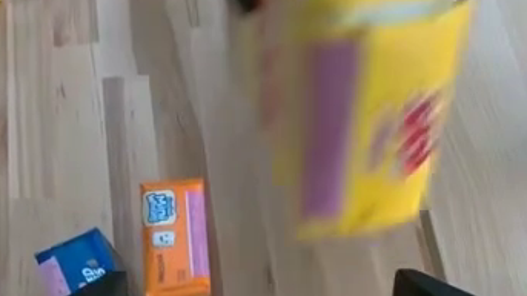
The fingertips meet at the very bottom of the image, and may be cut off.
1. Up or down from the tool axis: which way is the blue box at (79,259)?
down
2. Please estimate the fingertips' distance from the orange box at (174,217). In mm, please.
203 mm
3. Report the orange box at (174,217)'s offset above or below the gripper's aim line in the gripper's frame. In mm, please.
60 mm down
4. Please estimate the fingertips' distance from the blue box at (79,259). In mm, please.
213 mm
